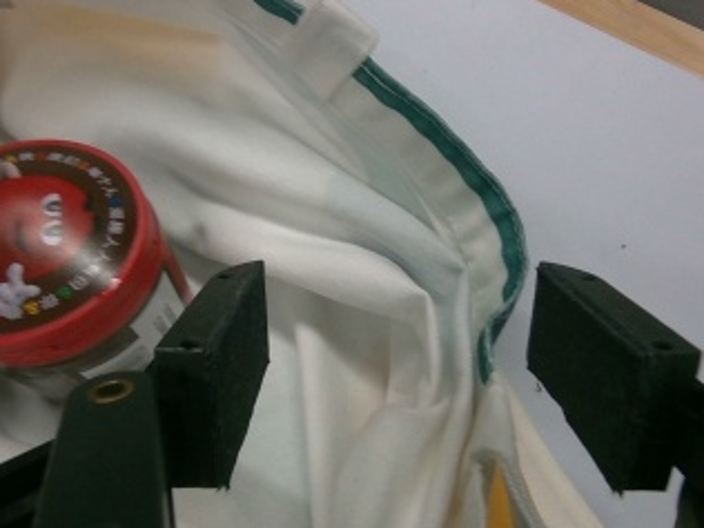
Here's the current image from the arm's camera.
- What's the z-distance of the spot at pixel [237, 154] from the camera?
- 17.3 centimetres
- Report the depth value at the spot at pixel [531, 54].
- 29.8 centimetres
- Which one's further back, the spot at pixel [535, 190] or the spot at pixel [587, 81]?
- the spot at pixel [587, 81]
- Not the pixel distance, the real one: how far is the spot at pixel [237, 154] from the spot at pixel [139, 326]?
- 6.8 centimetres
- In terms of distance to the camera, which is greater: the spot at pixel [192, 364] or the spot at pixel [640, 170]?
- the spot at pixel [640, 170]
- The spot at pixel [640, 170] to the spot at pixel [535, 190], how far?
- 6.6 centimetres
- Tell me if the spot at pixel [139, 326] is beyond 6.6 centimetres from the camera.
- yep
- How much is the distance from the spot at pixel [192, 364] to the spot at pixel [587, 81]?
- 30.5 centimetres
